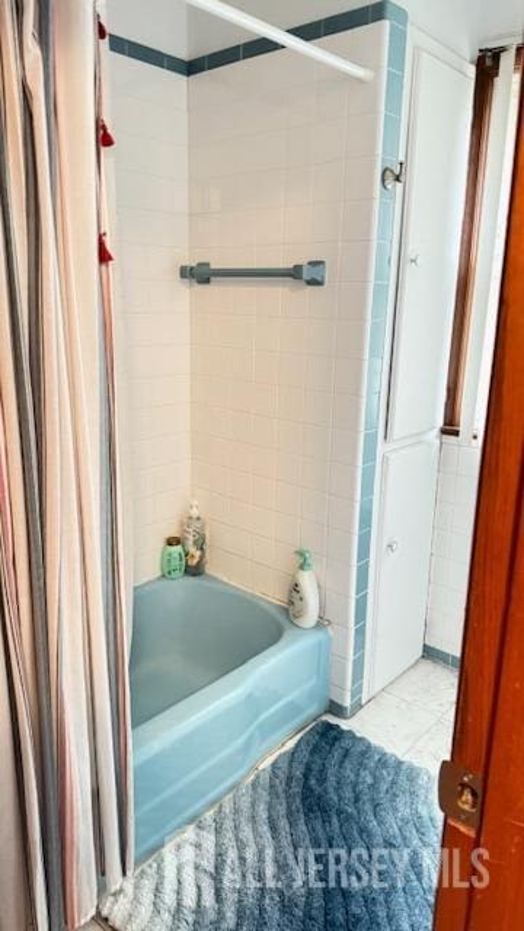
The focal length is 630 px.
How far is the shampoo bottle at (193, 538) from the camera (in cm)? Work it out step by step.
Opposite edges: (193, 501), (193, 575)
Physical span ≈ 28.1 cm
Span in pixels = 575 - 501 = 74 px
Distance from the camera = focal length * physical span / span in pixels = 630 * 28.1 / 74 = 239.2 cm
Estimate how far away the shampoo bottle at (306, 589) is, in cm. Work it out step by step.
Opposite edges: (304, 549), (303, 629)
Physical span ≈ 25.7 cm
Span in pixels = sqrt((304 - 303)^2 + (629 - 549)^2) = 80 px
Distance from the camera = focal length * physical span / span in pixels = 630 * 25.7 / 80 = 202.4 cm
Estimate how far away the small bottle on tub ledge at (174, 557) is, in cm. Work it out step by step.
Opposite edges: (173, 535), (172, 579)
Physical span ≈ 16.2 cm
Span in pixels = sqrt((173 - 172)^2 + (579 - 535)^2) = 44 px
Distance from the camera = focal length * physical span / span in pixels = 630 * 16.2 / 44 = 232.0 cm
